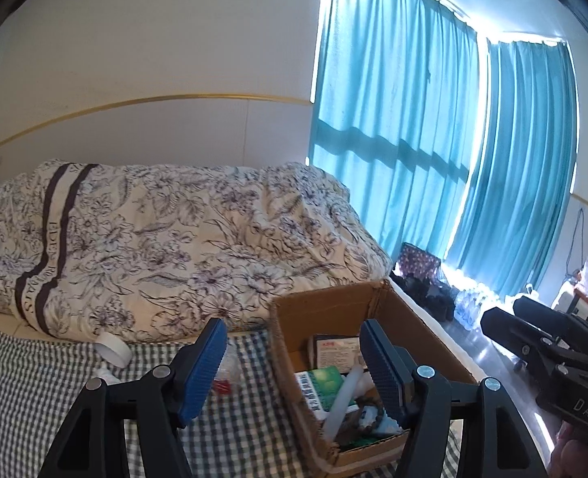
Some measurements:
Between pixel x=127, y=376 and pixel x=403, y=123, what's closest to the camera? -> Pixel x=127, y=376
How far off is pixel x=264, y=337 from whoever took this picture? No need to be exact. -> 480 mm
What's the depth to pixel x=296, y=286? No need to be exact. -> 533 mm
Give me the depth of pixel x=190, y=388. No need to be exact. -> 71 mm
